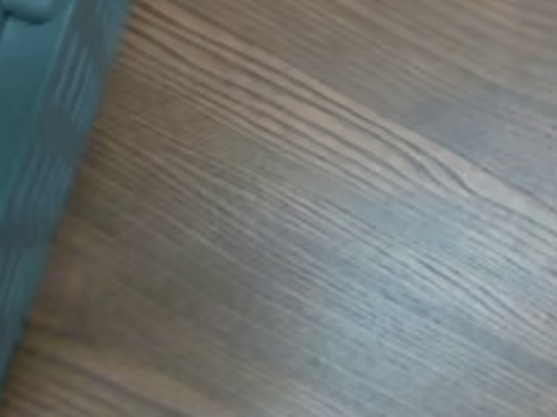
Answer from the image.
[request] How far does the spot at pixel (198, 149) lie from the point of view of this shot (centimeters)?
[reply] about 43.9 cm
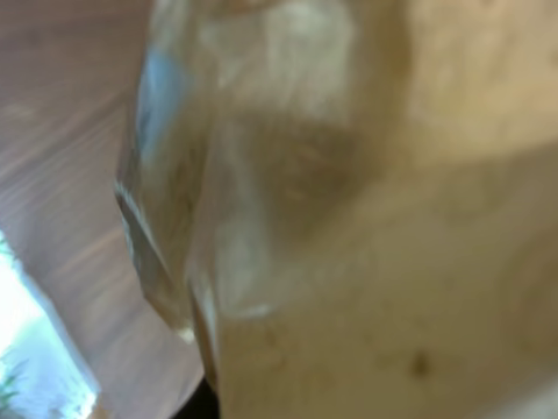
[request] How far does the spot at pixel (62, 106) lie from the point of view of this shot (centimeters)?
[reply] about 39.4 cm
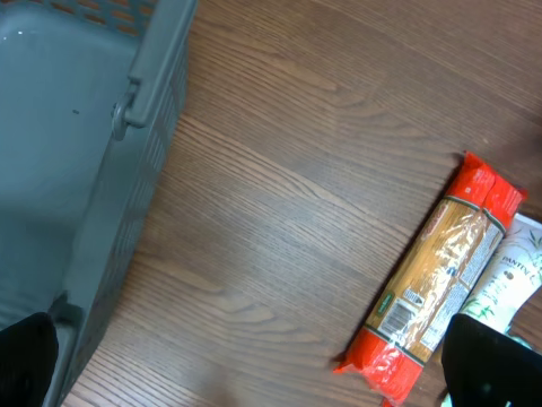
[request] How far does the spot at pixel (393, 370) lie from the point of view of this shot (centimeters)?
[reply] about 41.0 cm
